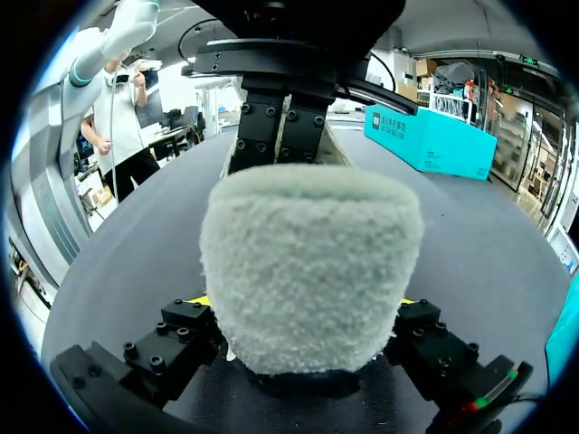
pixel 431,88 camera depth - 2375 mm
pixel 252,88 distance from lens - 79 mm
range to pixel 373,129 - 547 mm
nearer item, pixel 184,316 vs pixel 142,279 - Pixel 184,316
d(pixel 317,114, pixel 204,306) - 108 mm
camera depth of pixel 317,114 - 86 mm
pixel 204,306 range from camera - 72 mm
